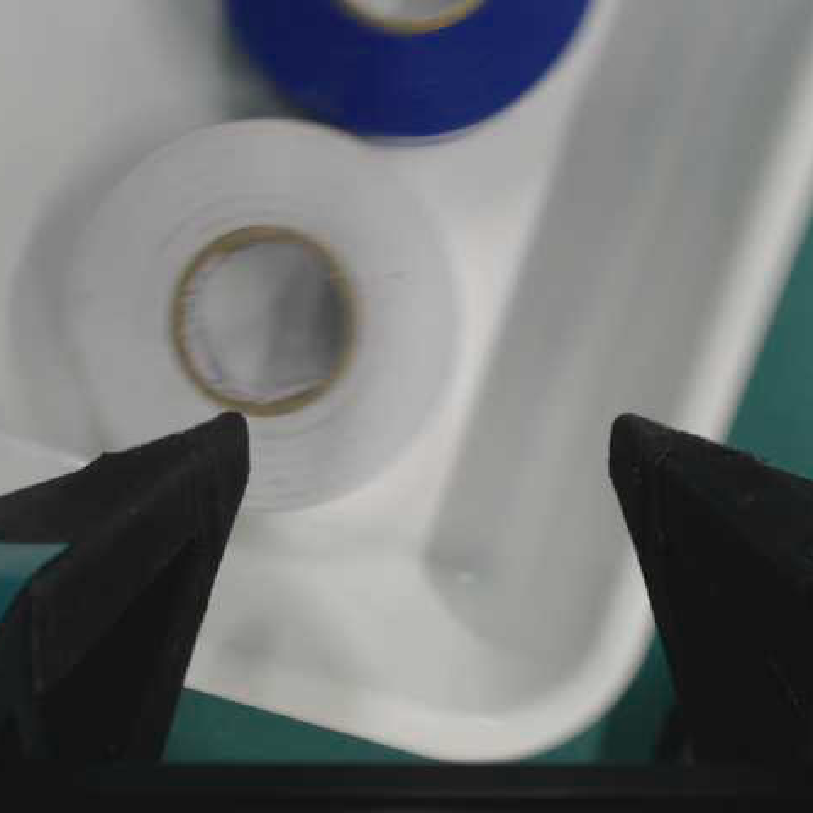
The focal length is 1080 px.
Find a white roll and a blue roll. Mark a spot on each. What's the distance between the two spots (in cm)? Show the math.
White roll: at (199, 309), depth: about 22.2 cm
Blue roll: at (371, 77), depth: about 20.5 cm
Gap in the image plane: about 5.6 cm
Depth gap = 22.2 - 20.5 = 1.7 cm
Distance = sqrt(gap in the image plane^2 + depth gap^2) = sqrt(5.6^2 + 1.7^2) = 5.9 cm
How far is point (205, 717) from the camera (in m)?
0.236
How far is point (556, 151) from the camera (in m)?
0.226
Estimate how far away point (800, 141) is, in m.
0.186
